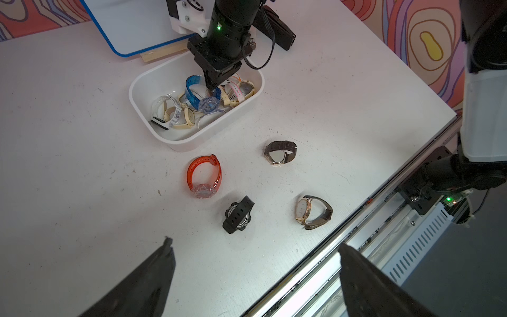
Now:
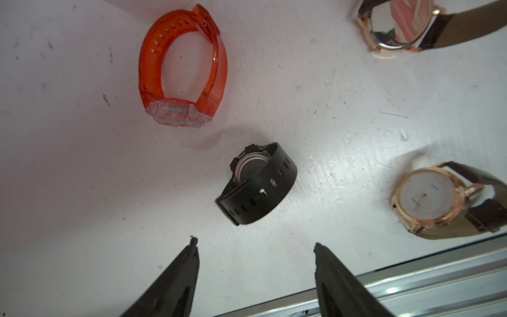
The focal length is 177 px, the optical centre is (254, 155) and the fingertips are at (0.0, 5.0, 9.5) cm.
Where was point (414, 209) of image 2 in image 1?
[300, 215]
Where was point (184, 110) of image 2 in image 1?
[208, 187]
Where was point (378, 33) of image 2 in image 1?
[271, 159]
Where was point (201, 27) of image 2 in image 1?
[213, 160]
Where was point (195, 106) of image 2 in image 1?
[213, 186]
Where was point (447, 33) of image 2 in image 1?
[289, 158]
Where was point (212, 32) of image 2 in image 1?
[217, 162]
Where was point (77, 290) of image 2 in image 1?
out of view
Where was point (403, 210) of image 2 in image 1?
[297, 217]
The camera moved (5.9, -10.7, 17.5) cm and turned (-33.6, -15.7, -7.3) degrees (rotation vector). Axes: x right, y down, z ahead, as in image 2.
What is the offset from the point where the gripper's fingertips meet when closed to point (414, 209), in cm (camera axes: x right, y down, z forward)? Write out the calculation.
Match in image 1: (300, 215)
Lens distortion: small
Without the rotation = (300, 215) rotated by (33.6, 15.7, 7.3) degrees = (354, 118)
Disparity in y = 118 - 209 = -91 px
Pixels from centre = 118 - 155 = -37 px
Depth = (focal length * move down - pixels from centre * move ahead) / disparity = (177 * (-10.7) - (-37) * 17.5) / (-91) = (-1893.9 - (-647.5)) / (-91) = -1246.4 / (-91) = 13.7 cm
Right of the camera: about 12.4 cm
Down from the camera: about 3.9 cm
Offset = (right, down, depth) - fingertips = (12.4, 3.9, 13.7) - (0.0, 5.0, 9.5) = (12.4, -1.1, 4.2) cm
Between the fingers? no
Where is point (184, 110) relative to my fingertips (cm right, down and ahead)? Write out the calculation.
Match in image 1: (208, 187)
Lens distortion: small
Without the rotation = (208, 187) rotated by (33.6, 15.7, 7.3) degrees = (260, 76)
Disparity in x = 260 - 184 = 76 px
Pixels from centre = 260 - 254 = 6 px
Depth = (focal length * move right - pixels from centre * move ahead) / disparity = (177 * 5.9 - 6 * 17.5) / 76 = (1044.3 - 105) / 76 = 939.3 / 76 = 12.4 cm
Right of the camera: about -4.9 cm
Down from the camera: about -2.9 cm
Offset = (right, down, depth) - fingertips = (-4.9, -2.9, 12.4) - (0.0, 5.0, 9.5) = (-4.9, -7.9, 2.9) cm
Between the fingers? no
